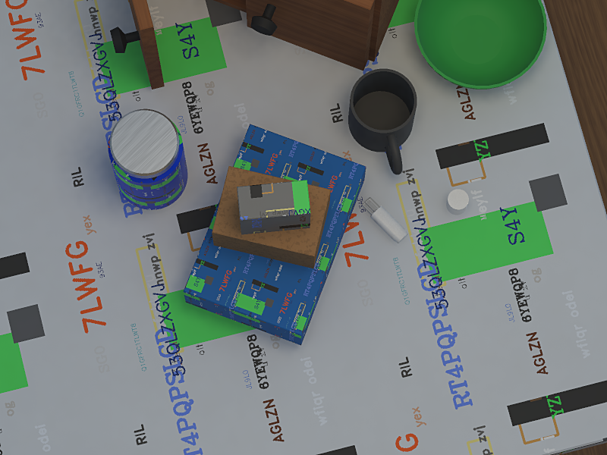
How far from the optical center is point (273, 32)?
2384 millimetres

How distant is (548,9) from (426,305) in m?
1.132

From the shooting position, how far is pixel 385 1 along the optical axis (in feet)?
7.658

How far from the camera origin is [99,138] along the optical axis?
2.464 metres

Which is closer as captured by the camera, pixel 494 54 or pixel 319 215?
pixel 319 215

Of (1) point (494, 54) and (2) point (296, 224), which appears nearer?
(2) point (296, 224)

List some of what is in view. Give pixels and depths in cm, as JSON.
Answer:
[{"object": "box", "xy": [274, 207], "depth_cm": 225.7}, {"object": "jar", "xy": [148, 159], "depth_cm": 231.2}]

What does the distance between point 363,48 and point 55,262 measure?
1.287ft

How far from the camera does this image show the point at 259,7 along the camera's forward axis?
2407 millimetres

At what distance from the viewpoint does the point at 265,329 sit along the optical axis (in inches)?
94.55

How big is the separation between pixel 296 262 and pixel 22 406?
0.323 meters

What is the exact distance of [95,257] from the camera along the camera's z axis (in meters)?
2.436

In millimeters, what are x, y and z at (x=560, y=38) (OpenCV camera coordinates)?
(382, -281, 3447)

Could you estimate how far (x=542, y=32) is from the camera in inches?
96.03

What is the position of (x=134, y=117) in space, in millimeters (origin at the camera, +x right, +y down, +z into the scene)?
(-169, -111, 2322)

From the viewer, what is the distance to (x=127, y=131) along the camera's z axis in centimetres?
231.9

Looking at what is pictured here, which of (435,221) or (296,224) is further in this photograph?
(435,221)

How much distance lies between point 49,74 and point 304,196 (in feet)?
1.230
